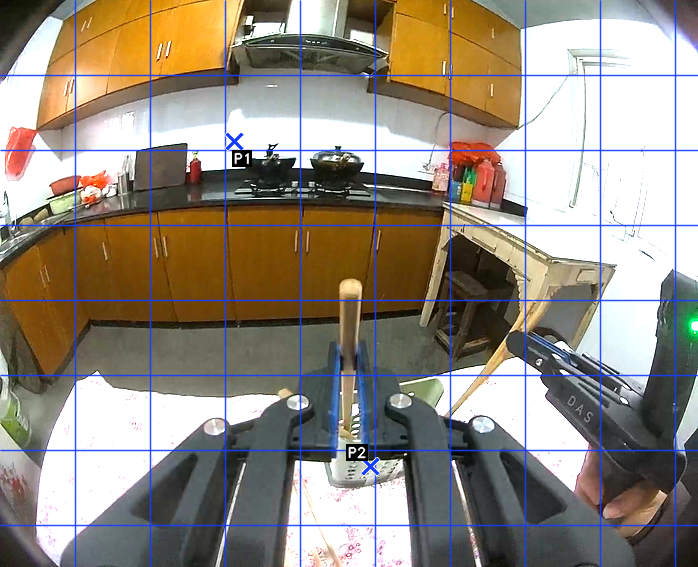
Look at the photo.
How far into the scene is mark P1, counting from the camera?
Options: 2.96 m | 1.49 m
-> 1.49 m
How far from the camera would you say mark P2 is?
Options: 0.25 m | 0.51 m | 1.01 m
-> 0.25 m
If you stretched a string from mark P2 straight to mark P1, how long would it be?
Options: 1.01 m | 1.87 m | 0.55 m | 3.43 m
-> 1.87 m
